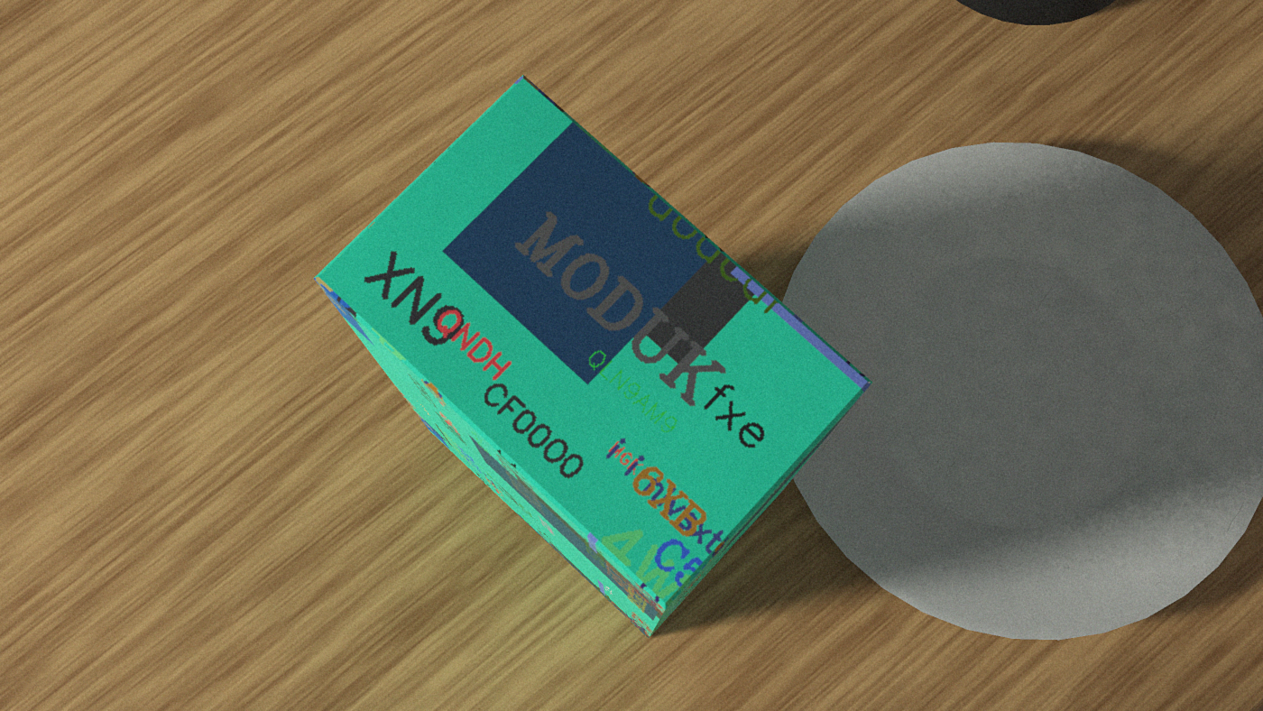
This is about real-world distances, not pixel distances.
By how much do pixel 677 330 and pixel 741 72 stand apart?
21.6 centimetres

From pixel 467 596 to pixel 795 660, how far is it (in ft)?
0.331

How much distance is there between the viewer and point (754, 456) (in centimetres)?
26.0

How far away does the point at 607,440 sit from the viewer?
0.855 ft

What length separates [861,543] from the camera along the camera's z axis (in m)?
0.407

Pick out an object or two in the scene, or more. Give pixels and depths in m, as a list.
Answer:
- box (589,352): 0.265 m

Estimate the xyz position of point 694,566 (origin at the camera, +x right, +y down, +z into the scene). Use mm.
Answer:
(12, 39, 255)

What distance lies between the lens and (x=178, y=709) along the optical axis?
1.351 ft

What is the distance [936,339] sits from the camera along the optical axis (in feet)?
1.428

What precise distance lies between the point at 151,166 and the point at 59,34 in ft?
0.190

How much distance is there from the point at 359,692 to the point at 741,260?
0.179 m

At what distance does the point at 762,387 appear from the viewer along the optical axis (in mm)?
263

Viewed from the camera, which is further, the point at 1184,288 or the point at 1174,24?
the point at 1174,24

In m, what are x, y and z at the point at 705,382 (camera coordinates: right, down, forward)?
(0.014, 0.005, 0.263)

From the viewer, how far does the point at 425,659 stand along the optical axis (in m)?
0.416

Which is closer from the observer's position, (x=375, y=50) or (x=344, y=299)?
(x=344, y=299)

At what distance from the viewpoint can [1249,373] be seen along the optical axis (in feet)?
1.381

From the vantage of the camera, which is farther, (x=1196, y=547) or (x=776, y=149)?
(x=776, y=149)
